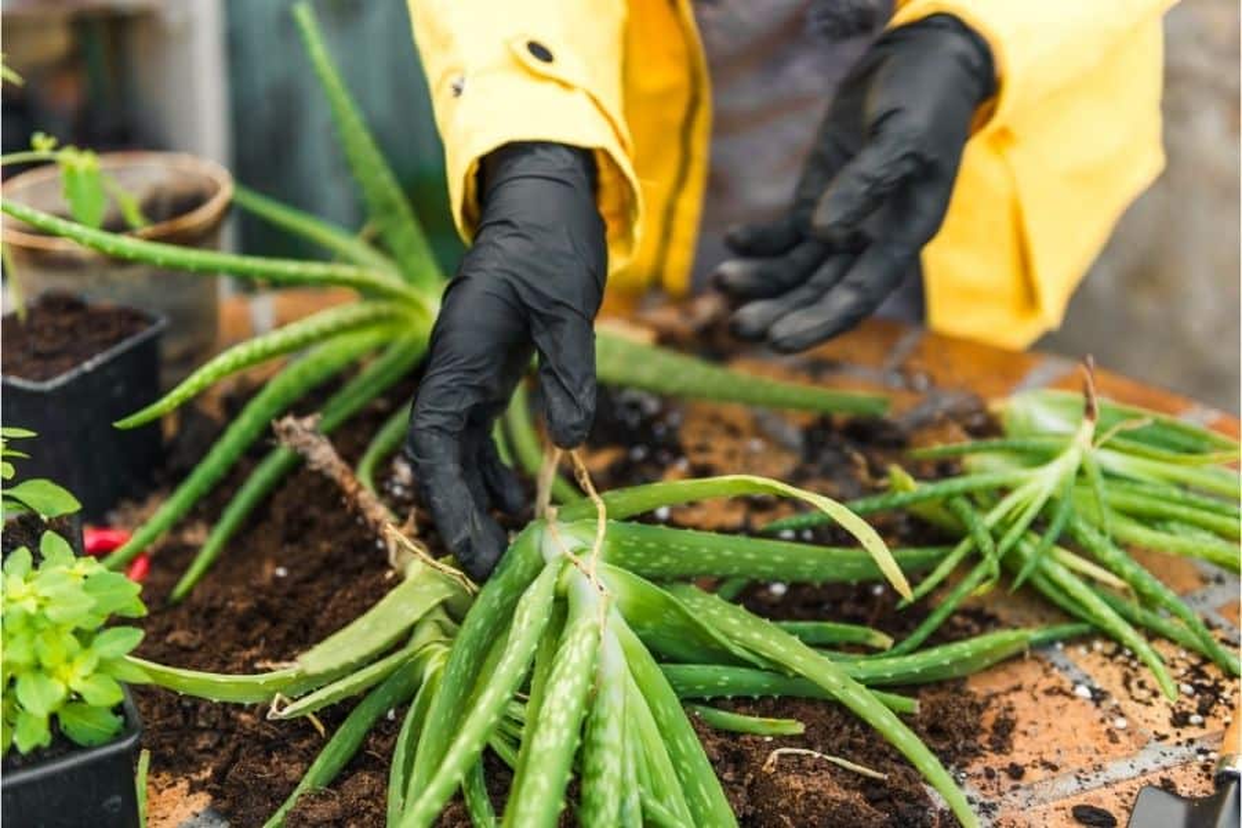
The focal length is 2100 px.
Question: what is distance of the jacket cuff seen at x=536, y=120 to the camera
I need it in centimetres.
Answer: ~92.1 cm

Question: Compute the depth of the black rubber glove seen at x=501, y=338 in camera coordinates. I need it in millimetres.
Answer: ~894 mm

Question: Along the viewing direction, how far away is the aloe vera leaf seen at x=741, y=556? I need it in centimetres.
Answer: ~87.2 cm

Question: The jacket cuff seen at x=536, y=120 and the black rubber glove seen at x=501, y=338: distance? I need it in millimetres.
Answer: ~101 mm

